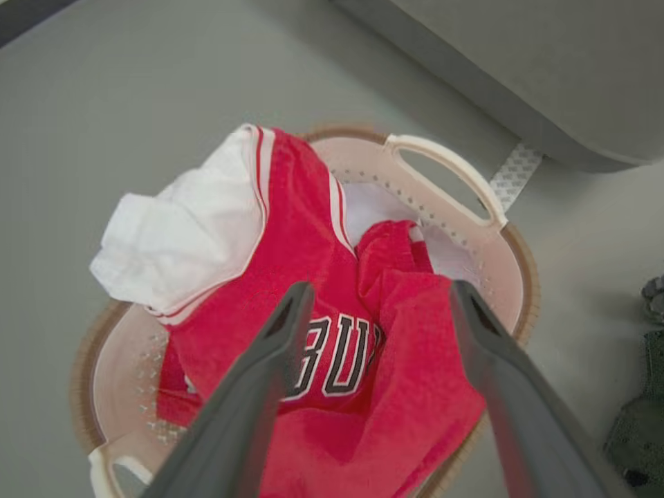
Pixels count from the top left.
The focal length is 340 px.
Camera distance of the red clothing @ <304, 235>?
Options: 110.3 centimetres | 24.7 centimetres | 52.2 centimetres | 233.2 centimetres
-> 24.7 centimetres
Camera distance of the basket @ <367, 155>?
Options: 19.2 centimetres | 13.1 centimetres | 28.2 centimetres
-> 28.2 centimetres
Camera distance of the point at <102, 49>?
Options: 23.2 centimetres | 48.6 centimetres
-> 48.6 centimetres
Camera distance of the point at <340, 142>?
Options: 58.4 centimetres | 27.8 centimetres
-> 27.8 centimetres
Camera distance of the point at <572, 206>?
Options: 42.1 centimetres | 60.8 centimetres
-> 42.1 centimetres
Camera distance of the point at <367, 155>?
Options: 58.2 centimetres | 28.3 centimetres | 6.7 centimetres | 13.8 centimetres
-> 28.3 centimetres
